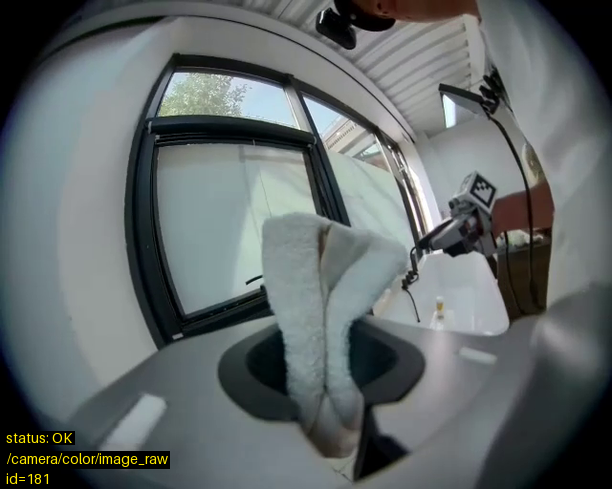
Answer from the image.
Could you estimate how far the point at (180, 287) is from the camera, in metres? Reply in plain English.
Estimated at 0.410 meters.
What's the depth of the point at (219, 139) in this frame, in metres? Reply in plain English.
Its depth is about 0.498 meters.
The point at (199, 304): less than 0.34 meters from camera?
no
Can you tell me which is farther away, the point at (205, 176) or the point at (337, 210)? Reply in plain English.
My answer is the point at (337, 210).
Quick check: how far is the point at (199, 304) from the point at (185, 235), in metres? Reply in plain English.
Around 0.262 meters.
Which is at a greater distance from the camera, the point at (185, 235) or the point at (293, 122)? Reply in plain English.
It's the point at (293, 122).
